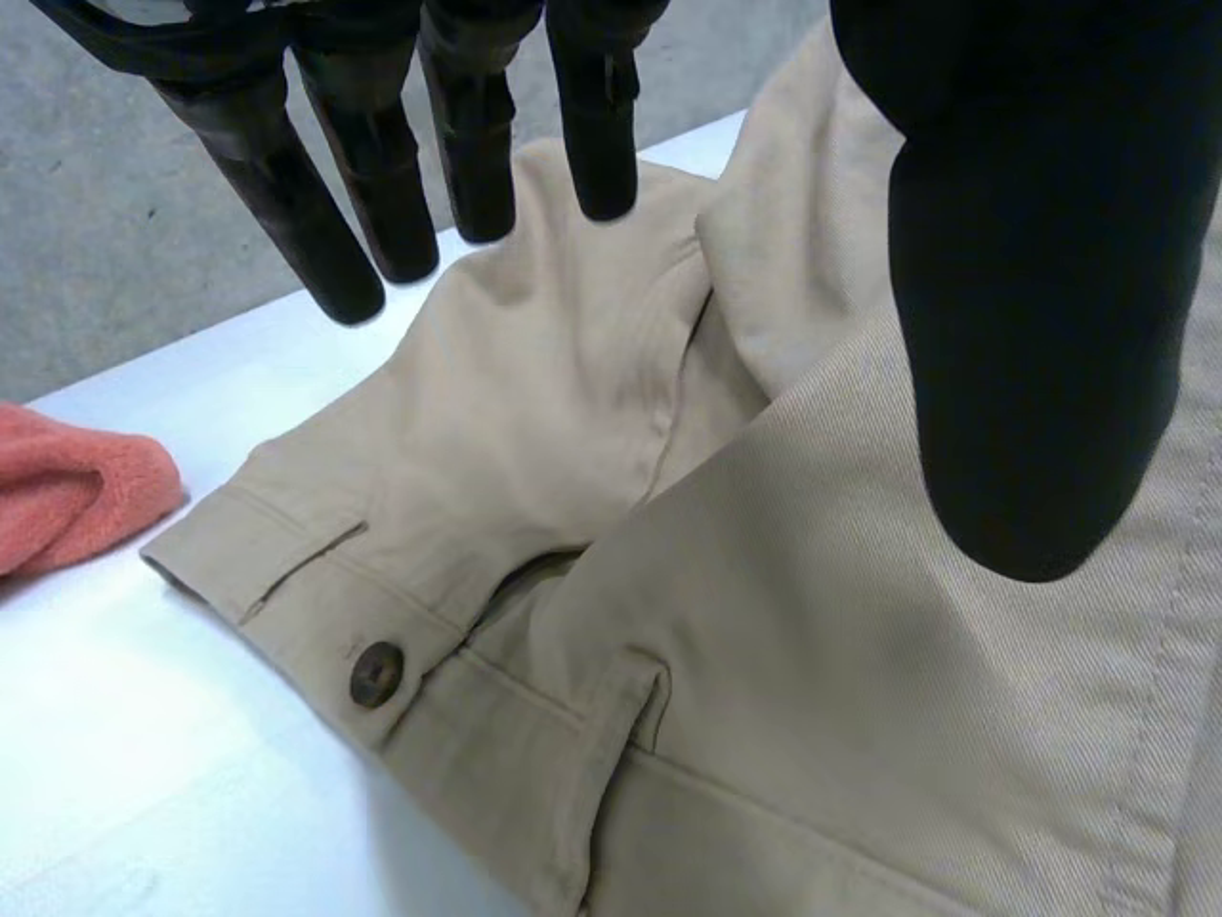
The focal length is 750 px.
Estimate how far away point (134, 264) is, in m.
0.615
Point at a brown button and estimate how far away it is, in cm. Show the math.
Pixel: (377, 673)
Opposite edges: (361, 706), (391, 644)
Size in pixels = √((391 - 361)² + (706 - 644)²) = 69 px
Physical size ≈ 2.1 cm
Depth = focal length × physical size / size in pixels = 750 × 2.1 / 69 = 22.8 cm
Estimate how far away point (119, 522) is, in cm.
33.1
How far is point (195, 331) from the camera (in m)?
0.654
